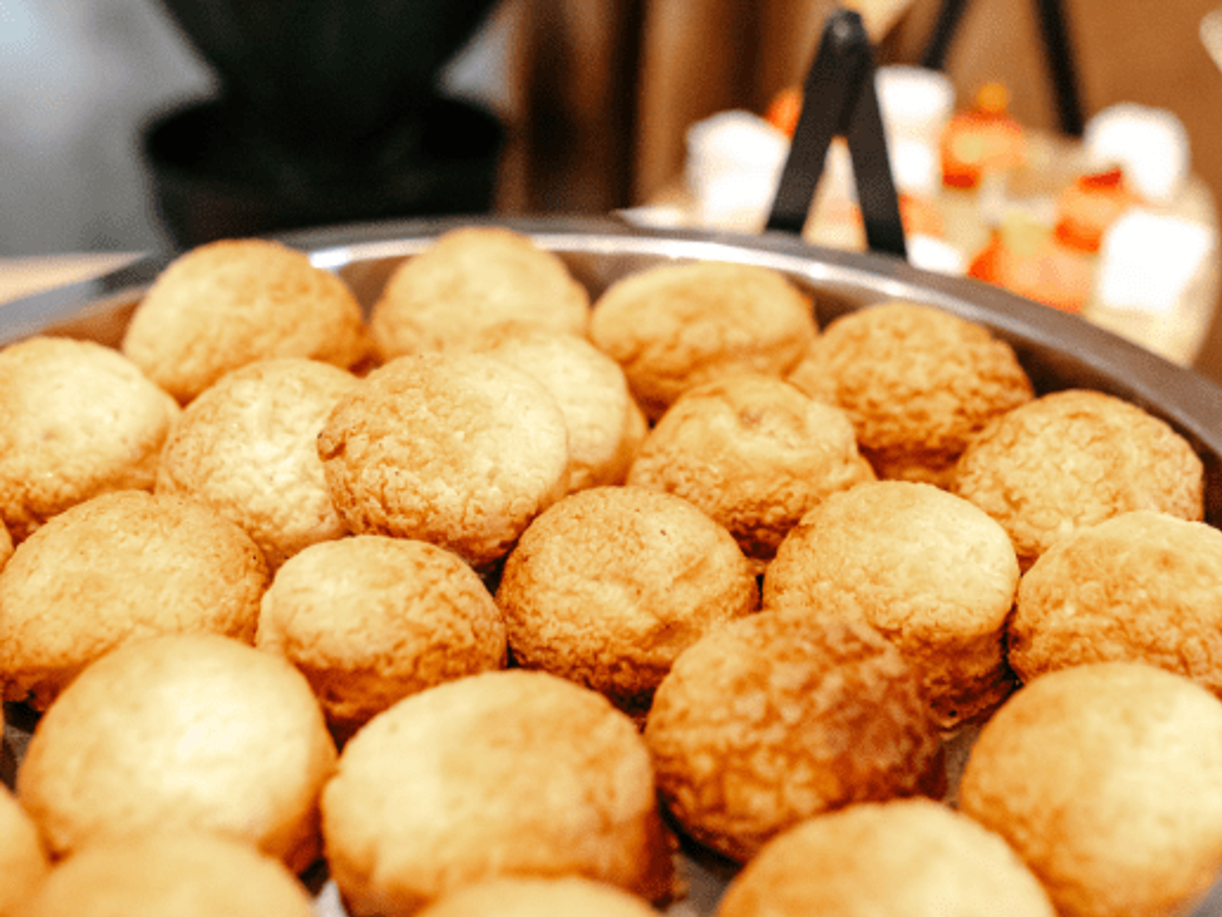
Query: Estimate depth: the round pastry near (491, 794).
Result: Approx. 31.3 cm
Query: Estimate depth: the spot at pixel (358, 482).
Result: Approx. 38.8 cm
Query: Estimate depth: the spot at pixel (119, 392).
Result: Approx. 42.9 cm
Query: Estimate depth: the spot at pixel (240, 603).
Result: Approx. 37.7 cm
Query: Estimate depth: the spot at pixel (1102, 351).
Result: Approx. 46.9 cm
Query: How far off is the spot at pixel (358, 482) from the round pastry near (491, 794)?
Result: Approx. 10.7 cm
